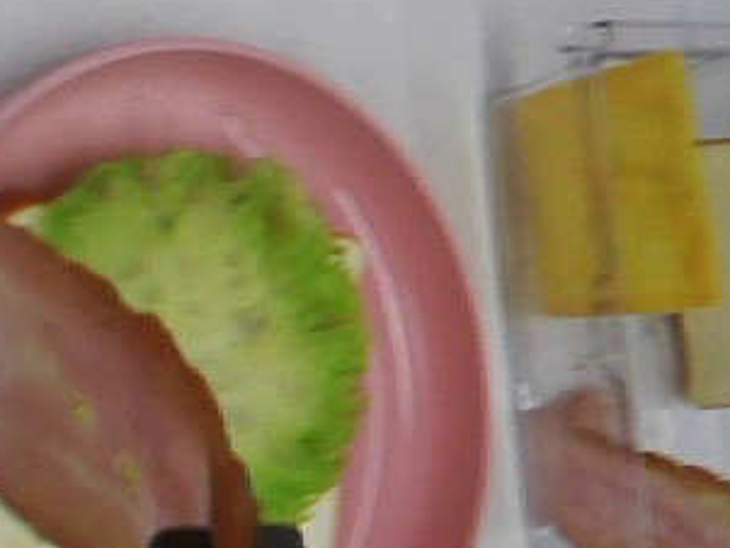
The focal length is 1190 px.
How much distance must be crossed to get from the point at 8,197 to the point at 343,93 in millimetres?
106

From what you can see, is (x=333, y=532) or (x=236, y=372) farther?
(x=333, y=532)

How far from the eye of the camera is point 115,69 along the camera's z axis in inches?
11.96

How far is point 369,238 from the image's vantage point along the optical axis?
37.9 centimetres

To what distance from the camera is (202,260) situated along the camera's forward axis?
0.315 meters

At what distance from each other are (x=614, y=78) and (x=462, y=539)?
15.7 centimetres

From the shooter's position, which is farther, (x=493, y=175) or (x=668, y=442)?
(x=668, y=442)

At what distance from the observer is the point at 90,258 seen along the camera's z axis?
294 mm

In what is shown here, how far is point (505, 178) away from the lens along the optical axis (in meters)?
0.448

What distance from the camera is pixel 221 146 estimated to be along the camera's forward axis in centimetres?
34.9

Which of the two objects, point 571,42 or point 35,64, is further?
point 571,42

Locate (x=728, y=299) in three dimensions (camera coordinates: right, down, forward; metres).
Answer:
(0.141, 0.010, 0.493)

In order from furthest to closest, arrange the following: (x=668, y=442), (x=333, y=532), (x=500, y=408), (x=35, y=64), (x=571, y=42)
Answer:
(x=668, y=442), (x=500, y=408), (x=571, y=42), (x=333, y=532), (x=35, y=64)

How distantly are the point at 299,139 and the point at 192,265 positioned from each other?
6.5 centimetres

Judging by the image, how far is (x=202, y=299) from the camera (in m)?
0.314

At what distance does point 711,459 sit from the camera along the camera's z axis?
530 mm

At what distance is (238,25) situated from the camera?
36.7 centimetres

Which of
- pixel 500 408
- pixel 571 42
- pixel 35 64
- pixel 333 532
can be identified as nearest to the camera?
pixel 35 64

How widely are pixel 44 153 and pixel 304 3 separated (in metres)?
0.118

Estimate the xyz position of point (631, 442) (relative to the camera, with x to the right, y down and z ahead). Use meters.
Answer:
(0.086, 0.055, 0.405)

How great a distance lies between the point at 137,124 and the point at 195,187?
0.027 m

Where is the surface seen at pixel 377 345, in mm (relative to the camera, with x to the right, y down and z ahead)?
(4, 23, 385)

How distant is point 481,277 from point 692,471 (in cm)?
9.9
